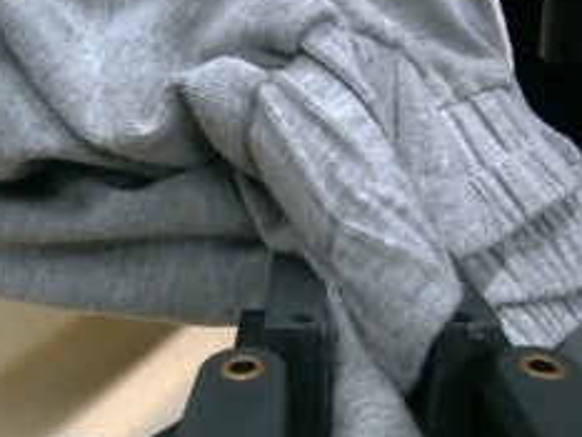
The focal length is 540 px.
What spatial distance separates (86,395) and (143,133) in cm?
20.2

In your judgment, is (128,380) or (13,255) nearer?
(13,255)

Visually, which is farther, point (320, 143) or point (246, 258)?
point (246, 258)

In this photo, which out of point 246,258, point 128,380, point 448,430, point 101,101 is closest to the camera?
point 448,430

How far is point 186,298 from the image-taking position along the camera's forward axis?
0.398 ft

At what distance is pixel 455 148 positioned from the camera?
0.370 ft

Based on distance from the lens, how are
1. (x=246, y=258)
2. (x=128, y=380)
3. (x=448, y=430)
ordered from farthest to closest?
(x=128, y=380) > (x=246, y=258) > (x=448, y=430)

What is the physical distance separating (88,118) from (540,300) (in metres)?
0.098

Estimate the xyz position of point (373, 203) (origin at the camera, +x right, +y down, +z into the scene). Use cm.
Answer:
(1.3, -0.2, 8.6)

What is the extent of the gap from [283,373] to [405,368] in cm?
2.4

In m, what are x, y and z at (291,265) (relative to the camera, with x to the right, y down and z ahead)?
(0.000, 0.008, 0.096)

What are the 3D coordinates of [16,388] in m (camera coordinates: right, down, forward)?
(-0.128, 0.079, 0.254)

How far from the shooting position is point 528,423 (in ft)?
0.193

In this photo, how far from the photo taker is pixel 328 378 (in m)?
0.083

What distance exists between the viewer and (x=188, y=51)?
0.334 feet

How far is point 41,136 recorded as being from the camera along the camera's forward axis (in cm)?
9.9

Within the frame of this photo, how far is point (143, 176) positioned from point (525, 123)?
0.089 metres

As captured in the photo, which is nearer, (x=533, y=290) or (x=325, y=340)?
(x=325, y=340)

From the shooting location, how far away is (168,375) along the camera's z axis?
27.0 centimetres

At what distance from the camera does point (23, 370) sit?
0.262 meters

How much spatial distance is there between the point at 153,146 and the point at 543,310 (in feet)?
0.288

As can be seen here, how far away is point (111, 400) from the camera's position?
25.6cm
